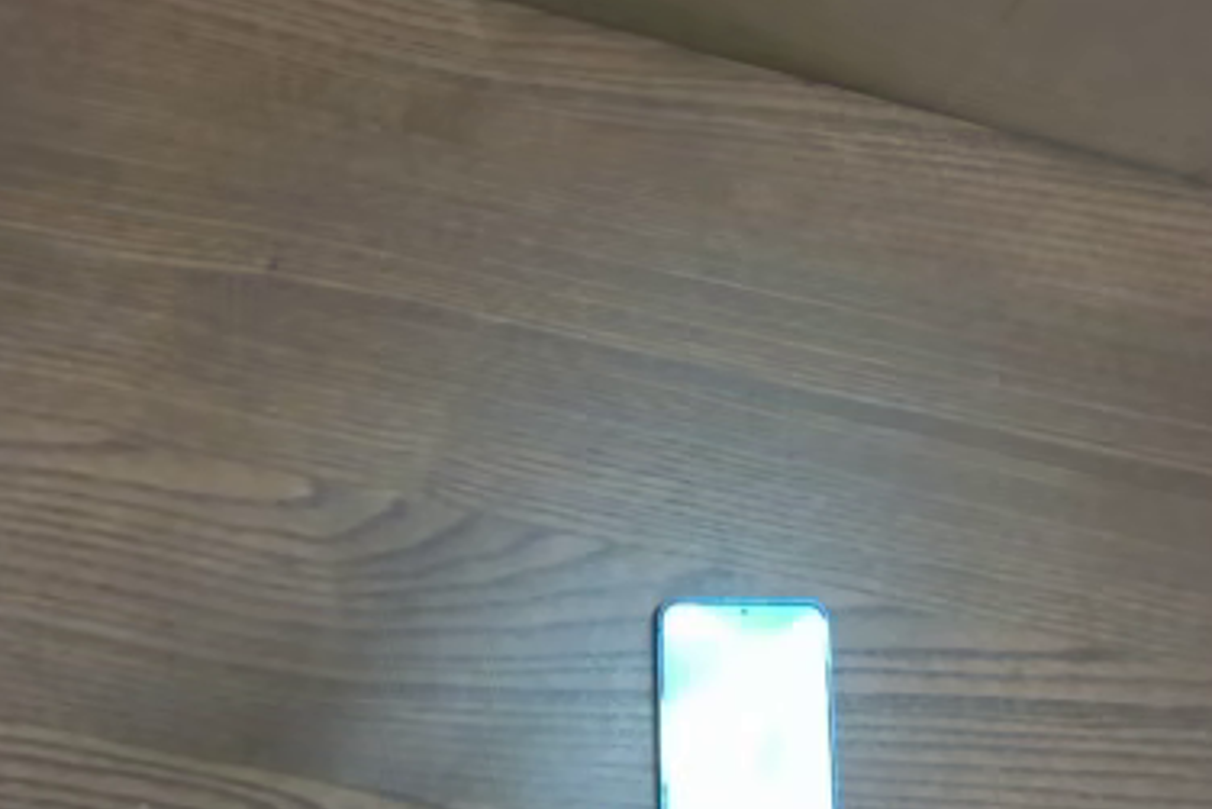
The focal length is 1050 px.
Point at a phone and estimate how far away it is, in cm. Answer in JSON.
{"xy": [749, 765], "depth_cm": 44.1}
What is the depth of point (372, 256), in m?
0.471
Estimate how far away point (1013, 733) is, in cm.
46.9
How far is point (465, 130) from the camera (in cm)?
48.9
